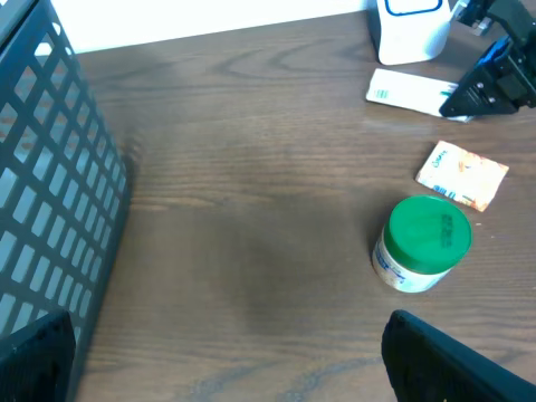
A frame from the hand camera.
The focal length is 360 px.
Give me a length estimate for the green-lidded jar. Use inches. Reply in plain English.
I make the green-lidded jar about 3.8 in.
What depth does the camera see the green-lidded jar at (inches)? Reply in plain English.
11.7 in, roughly.
